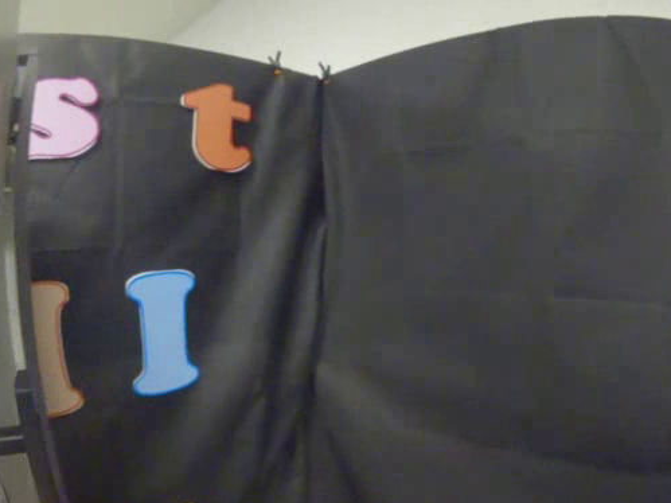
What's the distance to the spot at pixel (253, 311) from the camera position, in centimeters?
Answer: around 113 cm
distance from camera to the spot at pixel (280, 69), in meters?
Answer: around 1.29 m
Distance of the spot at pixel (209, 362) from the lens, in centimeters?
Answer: around 106 cm
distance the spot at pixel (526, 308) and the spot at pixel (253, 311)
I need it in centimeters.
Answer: around 67 cm
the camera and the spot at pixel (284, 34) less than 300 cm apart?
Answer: yes
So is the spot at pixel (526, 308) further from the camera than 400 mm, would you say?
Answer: yes
